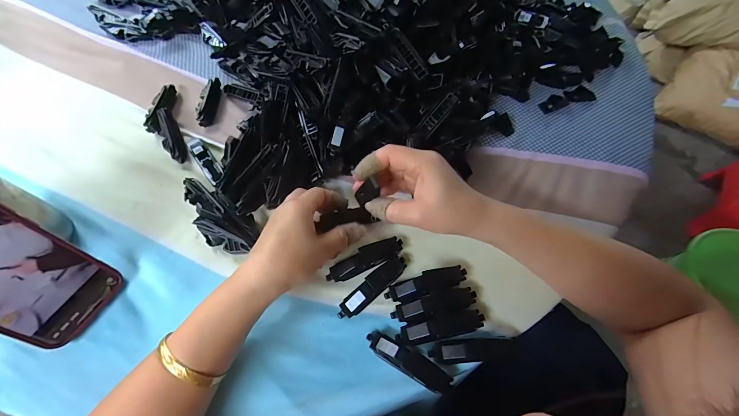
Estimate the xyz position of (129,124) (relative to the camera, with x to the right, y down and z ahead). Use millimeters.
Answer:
(-301, -105, 404)

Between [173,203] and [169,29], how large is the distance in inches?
12.34

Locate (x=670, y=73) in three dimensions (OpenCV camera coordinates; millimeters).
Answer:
(1666, -741, 1777)

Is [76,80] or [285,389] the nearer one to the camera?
[285,389]

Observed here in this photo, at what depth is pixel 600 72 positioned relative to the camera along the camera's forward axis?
47.8 centimetres

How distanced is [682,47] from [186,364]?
2.415 meters

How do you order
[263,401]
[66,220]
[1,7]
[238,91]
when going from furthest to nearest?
[1,7], [238,91], [66,220], [263,401]

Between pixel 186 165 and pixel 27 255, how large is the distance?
162mm

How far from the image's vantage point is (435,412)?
1.304 feet

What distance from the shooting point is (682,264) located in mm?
1011

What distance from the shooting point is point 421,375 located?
27.2cm

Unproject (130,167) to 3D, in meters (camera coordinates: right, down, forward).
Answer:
(-0.280, -0.047, 0.376)

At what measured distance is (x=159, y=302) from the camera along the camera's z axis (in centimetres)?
30.4

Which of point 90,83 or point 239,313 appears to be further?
point 90,83

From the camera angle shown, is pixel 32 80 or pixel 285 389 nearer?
pixel 285 389

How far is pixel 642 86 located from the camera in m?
0.465

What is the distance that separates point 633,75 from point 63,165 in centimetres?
77.3

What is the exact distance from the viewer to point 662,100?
5.656 feet

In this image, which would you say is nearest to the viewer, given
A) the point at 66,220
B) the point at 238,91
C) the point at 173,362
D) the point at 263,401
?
the point at 173,362

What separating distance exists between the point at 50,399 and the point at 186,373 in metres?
0.151

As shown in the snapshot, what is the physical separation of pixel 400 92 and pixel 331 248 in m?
0.212

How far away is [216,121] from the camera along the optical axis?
0.416 m

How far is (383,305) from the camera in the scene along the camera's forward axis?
0.307 m
